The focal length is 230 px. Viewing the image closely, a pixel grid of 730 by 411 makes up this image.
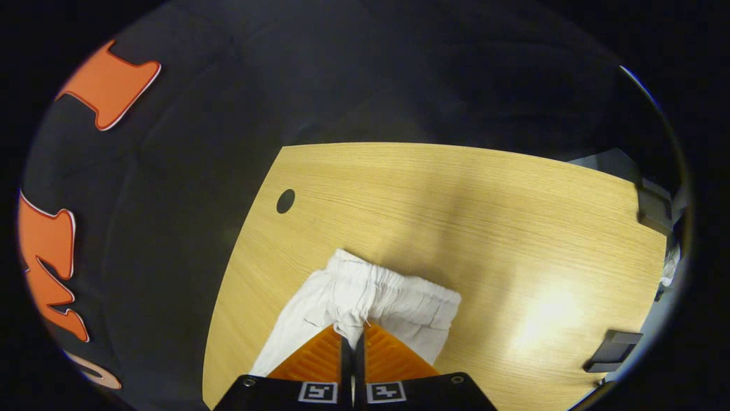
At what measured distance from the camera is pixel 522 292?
0.490 ft

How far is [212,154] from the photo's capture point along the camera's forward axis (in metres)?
0.405

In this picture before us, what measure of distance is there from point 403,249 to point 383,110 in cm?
45.4

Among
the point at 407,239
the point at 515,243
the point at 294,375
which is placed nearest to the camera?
the point at 294,375

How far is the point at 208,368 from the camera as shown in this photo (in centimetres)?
32.1

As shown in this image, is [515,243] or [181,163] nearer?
[515,243]

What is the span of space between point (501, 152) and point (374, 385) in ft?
0.867

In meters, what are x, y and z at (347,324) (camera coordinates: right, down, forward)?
(-0.010, 0.083, 0.121)

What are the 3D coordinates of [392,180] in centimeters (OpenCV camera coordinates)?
(3.6, -3.6, 28.4)

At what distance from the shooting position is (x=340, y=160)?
360 millimetres

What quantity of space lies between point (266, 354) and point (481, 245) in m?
0.328

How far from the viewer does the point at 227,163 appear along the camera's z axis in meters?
0.430

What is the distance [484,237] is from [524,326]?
0.105 m

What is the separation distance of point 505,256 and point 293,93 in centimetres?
54.2

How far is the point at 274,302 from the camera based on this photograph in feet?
0.967

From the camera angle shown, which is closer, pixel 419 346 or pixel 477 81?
pixel 419 346

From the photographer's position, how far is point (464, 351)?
0.148 meters

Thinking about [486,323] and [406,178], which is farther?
[406,178]

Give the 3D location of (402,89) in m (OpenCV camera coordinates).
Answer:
(0.102, -0.343, 0.510)

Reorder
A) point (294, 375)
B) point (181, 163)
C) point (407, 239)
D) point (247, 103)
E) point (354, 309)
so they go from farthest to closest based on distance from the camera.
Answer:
point (247, 103), point (181, 163), point (407, 239), point (354, 309), point (294, 375)

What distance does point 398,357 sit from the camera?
3.37 inches

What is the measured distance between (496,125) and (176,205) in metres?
0.923

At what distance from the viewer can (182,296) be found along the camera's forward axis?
33.7 centimetres
